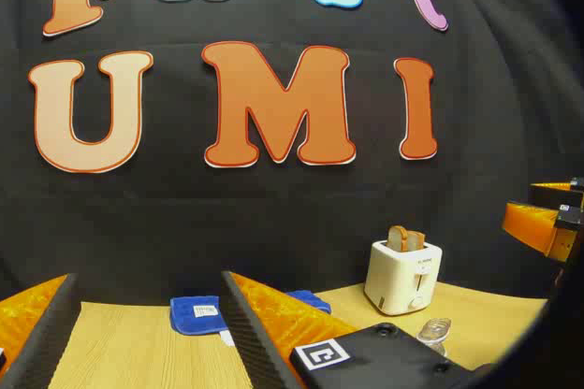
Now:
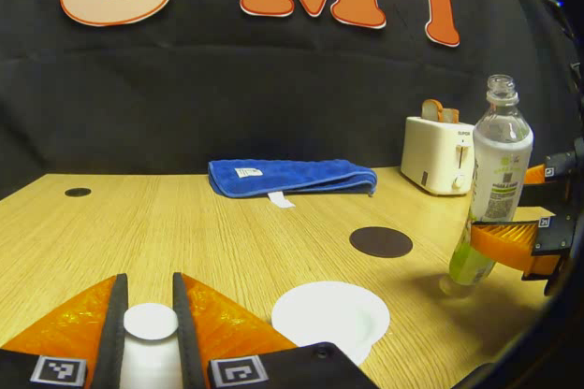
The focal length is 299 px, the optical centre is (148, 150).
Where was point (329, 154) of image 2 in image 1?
[291, 285]
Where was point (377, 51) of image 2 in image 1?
[344, 185]
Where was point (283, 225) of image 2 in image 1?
[222, 364]
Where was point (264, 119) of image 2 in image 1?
[224, 260]
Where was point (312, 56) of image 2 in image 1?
[274, 199]
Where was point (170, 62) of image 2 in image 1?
[135, 208]
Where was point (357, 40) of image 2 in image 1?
[324, 177]
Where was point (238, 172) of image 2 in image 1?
[195, 310]
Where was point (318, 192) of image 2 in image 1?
hidden
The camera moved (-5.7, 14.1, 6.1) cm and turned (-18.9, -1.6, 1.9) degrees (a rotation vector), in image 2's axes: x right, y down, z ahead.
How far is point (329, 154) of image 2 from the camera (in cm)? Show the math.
Match in image 1: (291, 285)
Lens distortion: too large to triangulate
Estimated depth ≈ 62.0 cm
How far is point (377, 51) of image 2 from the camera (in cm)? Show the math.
Match in image 1: (344, 185)
Lens distortion: too large to triangulate
Estimated depth ≈ 49.8 cm
